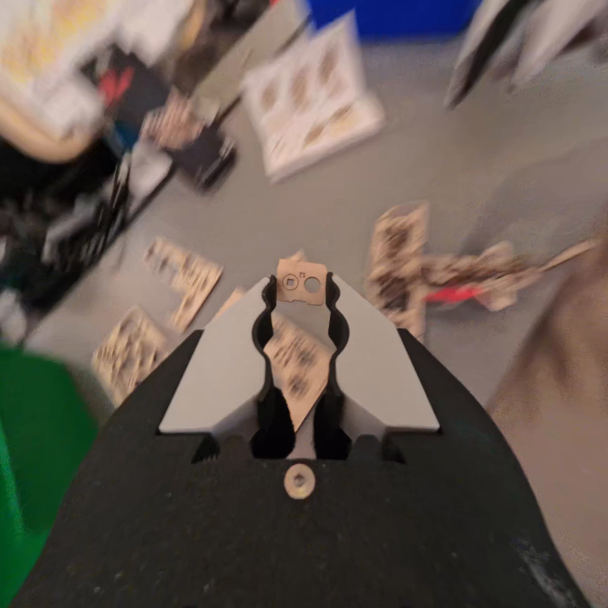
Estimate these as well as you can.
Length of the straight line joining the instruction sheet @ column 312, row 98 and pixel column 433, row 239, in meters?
Somewhere around 0.303 m.

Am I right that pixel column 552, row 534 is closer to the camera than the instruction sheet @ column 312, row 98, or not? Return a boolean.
true

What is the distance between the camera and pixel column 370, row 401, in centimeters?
Approximately 6.9 cm.

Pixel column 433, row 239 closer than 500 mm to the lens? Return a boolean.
true

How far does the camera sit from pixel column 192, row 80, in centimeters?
About 216.0 cm.

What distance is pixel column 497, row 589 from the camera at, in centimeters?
That's 3.8 cm.

